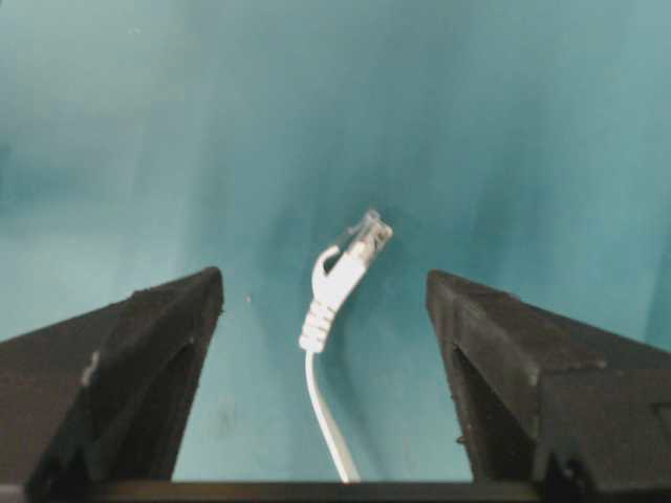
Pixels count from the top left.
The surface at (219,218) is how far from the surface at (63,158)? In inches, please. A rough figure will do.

approx 2 inches

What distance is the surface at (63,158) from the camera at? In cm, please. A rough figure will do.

I'd estimate 19 centimetres.

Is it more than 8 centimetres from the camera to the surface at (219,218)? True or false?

true

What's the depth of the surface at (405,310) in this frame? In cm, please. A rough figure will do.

About 19 centimetres.

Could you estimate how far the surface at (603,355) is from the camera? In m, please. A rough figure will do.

About 0.09 metres from the camera.

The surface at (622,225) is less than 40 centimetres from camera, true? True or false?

true

